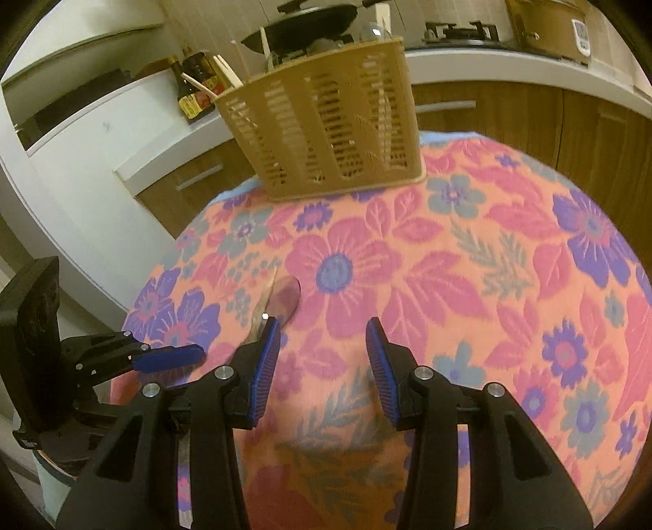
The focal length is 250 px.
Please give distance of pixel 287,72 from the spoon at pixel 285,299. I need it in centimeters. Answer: 19 cm
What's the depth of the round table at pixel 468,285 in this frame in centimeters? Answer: 15 cm
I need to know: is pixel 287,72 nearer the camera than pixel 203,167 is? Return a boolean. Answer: true
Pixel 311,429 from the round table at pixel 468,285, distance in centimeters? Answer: 14 cm
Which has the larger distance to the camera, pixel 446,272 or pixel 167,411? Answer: pixel 446,272
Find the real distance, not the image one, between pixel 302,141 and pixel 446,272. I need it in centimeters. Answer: 17 cm
